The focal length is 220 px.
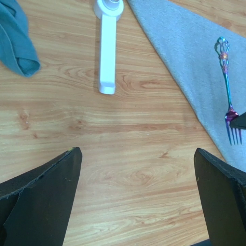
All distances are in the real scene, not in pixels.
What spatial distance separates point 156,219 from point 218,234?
0.38 m

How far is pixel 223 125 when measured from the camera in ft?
1.85

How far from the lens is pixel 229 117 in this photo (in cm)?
41.9

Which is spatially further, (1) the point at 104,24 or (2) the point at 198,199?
(2) the point at 198,199

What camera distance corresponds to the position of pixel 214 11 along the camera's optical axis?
2.010 feet

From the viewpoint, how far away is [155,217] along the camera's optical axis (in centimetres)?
45.0

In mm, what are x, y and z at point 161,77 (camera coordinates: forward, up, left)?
(505, 105, -89)

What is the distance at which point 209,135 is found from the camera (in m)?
0.54

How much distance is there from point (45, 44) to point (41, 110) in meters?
0.12

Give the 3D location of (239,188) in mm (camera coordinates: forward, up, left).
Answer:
(80, -25, -44)

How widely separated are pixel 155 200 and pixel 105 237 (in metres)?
0.12

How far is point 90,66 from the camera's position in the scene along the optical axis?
440mm

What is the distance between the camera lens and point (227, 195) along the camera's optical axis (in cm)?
9.0

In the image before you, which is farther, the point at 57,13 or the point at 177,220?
the point at 177,220

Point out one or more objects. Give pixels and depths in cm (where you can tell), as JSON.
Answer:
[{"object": "napkin", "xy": [189, 61], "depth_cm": 54.4}, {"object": "fork", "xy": [226, 77]}]

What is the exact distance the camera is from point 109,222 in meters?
0.41

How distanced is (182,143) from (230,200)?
1.404ft

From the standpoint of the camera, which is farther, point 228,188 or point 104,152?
point 104,152
